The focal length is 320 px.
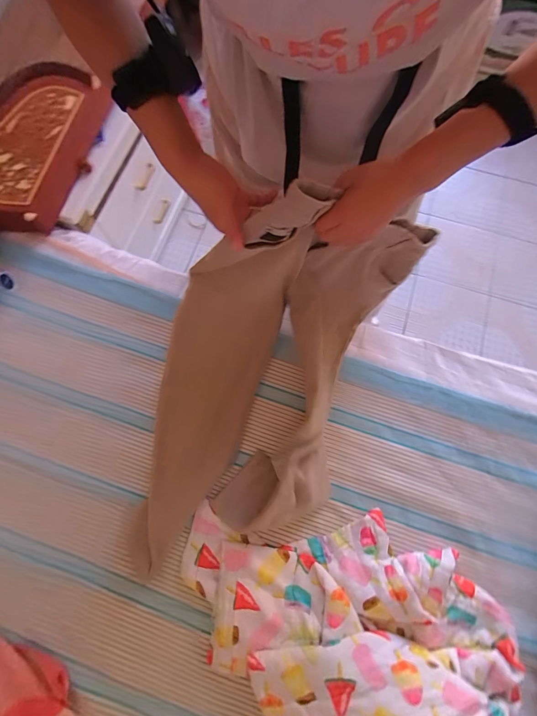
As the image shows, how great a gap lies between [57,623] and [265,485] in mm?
450

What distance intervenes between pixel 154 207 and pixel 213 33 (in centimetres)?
79.4

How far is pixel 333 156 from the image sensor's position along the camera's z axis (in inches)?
20.02

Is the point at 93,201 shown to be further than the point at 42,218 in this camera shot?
Yes

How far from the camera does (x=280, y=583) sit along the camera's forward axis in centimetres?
61.2

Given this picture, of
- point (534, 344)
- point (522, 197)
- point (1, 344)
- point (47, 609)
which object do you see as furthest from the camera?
point (522, 197)

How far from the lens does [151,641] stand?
0.600m

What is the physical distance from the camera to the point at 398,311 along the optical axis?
49.17 inches

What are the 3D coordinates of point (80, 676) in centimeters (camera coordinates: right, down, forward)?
(-33.1, 56.2, 57.1)

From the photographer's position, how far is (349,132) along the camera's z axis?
1.504 feet

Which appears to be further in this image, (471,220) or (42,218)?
(471,220)

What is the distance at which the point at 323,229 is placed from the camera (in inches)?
17.20

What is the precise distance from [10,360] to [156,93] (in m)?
0.622

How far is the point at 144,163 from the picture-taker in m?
1.017

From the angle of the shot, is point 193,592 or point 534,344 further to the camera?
point 534,344

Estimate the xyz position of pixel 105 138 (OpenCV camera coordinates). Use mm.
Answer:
(-423, -571, 843)

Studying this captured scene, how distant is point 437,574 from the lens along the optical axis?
1.978 feet

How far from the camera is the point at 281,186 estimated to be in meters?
0.547

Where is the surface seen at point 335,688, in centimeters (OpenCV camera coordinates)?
(11.1, 54.8, 53.6)

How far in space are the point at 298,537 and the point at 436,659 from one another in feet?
1.000

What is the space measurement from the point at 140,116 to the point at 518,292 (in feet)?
4.883

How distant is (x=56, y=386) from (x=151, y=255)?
2.092 feet

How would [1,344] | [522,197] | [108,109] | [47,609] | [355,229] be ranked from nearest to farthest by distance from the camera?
[355,229], [47,609], [1,344], [108,109], [522,197]
